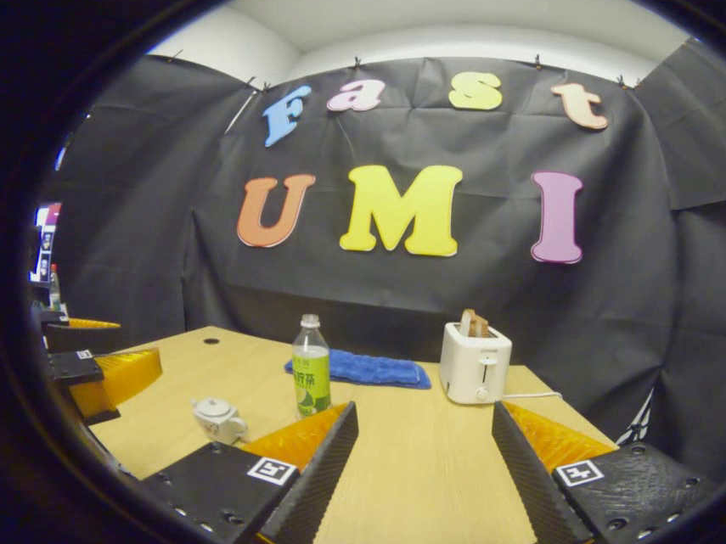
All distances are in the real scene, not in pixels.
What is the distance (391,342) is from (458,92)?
1.058m

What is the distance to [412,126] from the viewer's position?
32.65 inches

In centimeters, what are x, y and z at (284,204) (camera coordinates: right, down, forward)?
(-30.9, -28.6, 97.8)

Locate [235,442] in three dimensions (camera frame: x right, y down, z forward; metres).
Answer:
(-0.225, 0.287, 0.313)

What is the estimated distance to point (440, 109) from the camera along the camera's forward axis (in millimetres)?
801

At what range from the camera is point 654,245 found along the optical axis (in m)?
0.450

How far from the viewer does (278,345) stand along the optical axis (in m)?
0.851

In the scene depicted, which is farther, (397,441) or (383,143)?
(383,143)

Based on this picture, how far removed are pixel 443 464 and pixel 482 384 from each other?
0.238 meters

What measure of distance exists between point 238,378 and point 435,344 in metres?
0.559

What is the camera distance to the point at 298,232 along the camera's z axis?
934 mm

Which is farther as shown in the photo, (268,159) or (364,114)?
(268,159)

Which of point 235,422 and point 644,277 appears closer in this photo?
point 235,422

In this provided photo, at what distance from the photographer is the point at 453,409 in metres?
0.470

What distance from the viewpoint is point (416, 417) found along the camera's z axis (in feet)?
1.458

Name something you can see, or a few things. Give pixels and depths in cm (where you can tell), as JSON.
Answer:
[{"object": "bottle", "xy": [311, 378], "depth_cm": 40.5}, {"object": "teapot", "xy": [217, 420]}]

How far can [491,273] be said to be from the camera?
68.3 centimetres

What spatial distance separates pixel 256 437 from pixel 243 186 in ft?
3.528
